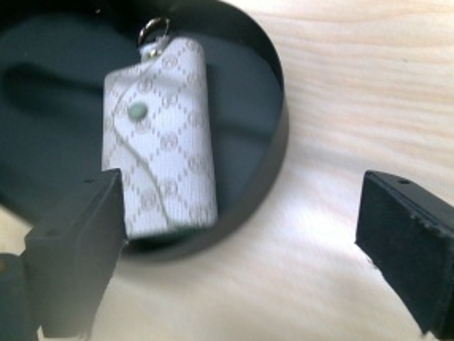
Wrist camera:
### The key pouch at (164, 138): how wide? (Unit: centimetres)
About 5.8 centimetres.

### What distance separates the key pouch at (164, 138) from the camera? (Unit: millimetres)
Somewhere near 170 millimetres.

